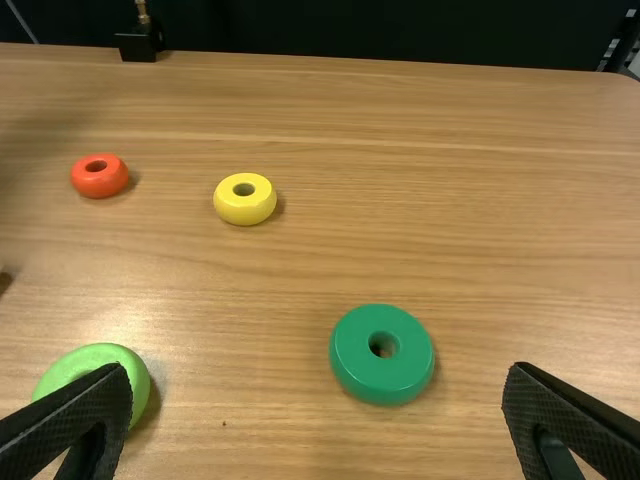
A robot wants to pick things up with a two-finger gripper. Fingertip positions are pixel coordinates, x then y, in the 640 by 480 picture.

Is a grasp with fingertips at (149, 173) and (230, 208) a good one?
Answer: No

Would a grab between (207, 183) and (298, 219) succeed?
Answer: Yes

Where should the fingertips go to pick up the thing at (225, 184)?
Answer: [[202, 209], [289, 201]]

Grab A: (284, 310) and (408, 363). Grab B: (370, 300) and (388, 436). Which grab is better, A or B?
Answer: B

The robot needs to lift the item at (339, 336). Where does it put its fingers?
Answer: [[313, 336], [448, 386]]

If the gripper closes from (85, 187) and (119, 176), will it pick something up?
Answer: No

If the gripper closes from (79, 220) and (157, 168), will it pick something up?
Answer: No

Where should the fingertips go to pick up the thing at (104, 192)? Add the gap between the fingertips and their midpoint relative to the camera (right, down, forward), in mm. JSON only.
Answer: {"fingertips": [[60, 194], [141, 170]], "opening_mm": 65, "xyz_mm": [-178, -50, 325]}

